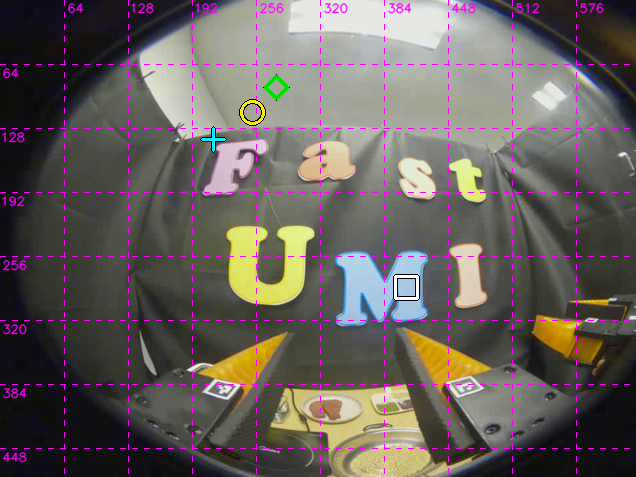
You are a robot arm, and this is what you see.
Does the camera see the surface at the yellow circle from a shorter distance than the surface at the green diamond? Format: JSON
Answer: {"result": false}
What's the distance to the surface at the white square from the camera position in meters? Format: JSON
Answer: {"result_m": 0.81}
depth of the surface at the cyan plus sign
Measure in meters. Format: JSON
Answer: {"result_m": 1.03}
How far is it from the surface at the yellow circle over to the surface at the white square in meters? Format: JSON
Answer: {"result_m": 3.00}
